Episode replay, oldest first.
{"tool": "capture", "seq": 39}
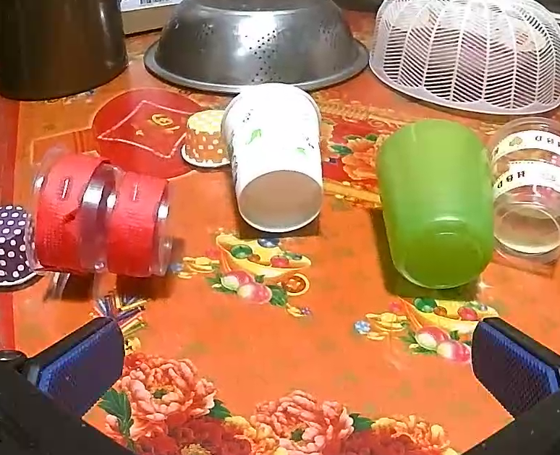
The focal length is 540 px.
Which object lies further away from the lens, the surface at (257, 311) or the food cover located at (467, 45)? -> food cover located at (467, 45)
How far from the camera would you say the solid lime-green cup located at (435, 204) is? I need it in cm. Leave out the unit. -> 27.5
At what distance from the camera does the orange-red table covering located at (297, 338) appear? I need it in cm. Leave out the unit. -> 27.5
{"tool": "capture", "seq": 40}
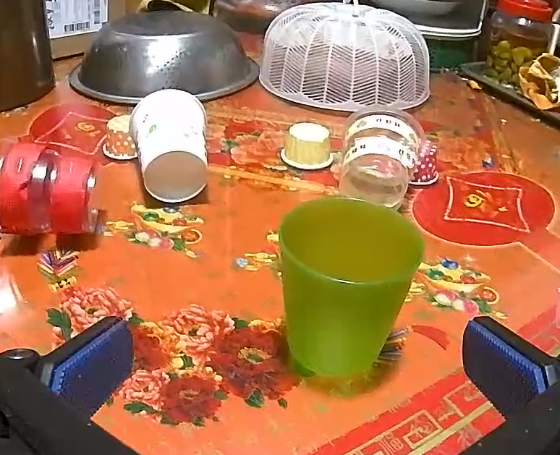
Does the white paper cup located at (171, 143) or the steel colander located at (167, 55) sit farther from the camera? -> steel colander
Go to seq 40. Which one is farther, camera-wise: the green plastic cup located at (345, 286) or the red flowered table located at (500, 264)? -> red flowered table
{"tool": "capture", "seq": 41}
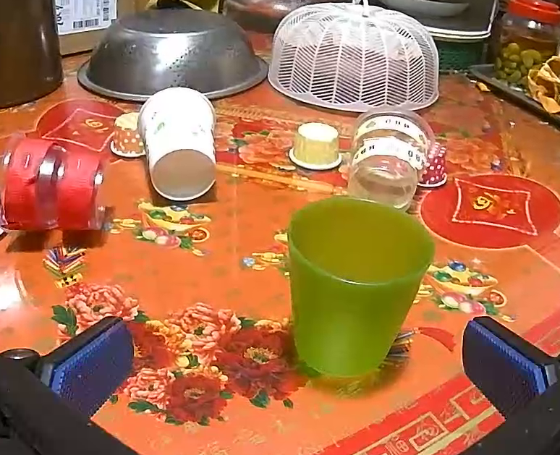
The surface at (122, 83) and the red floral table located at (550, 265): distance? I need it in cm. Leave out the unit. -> 50.0
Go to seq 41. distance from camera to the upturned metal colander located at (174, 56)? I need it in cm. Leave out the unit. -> 60.9
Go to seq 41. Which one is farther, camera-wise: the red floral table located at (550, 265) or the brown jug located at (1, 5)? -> brown jug
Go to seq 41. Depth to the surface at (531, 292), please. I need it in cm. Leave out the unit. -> 36.8
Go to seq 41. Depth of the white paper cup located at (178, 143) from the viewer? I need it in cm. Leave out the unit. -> 40.1
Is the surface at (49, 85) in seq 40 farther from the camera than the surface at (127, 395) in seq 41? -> yes
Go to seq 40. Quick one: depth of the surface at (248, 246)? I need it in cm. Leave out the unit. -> 39.7
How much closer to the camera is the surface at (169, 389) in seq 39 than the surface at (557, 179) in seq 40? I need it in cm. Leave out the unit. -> 26.7
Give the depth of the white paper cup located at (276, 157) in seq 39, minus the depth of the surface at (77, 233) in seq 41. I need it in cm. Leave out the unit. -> -8.0
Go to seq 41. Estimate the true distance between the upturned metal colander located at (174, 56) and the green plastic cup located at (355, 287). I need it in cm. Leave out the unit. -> 46.3
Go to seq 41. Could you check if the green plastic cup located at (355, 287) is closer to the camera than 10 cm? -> no
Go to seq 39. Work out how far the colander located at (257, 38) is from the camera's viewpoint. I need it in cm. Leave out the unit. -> 51.1
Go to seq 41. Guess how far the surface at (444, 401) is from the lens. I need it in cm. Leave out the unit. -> 28.7
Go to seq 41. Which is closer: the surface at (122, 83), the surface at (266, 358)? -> surface at (266, 358)
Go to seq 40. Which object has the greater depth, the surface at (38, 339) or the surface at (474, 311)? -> surface at (474, 311)
